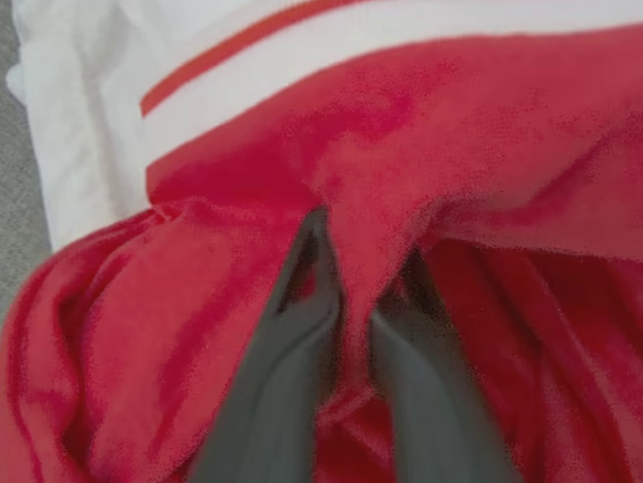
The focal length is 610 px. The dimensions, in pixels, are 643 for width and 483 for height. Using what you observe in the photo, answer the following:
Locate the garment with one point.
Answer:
(606, 108)

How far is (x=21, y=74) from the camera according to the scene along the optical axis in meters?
0.155

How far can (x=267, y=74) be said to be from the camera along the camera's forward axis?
10.4 centimetres

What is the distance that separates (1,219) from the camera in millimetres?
159

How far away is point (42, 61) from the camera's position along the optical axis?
0.503ft
